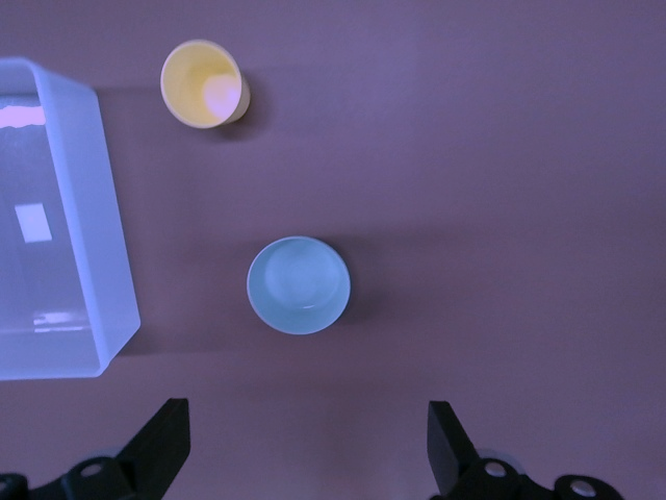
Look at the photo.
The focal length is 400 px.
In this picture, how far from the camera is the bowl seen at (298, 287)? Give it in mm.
520 mm.
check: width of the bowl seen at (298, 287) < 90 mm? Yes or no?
No.
